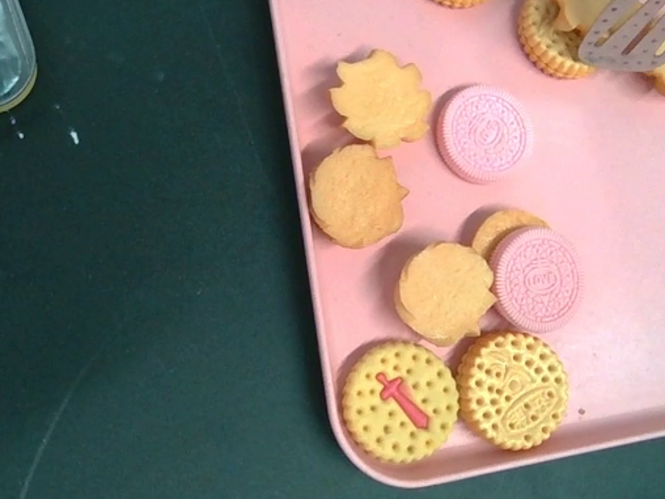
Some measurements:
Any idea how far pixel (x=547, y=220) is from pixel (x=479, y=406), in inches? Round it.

around 4 in

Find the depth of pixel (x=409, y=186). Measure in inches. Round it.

around 10 in

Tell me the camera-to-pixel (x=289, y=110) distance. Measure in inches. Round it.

around 9 in

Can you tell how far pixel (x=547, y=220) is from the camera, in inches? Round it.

around 10 in

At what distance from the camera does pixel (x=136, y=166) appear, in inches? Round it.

around 9 in

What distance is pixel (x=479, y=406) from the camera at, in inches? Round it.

around 9 in

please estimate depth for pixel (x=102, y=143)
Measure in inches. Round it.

around 9 in

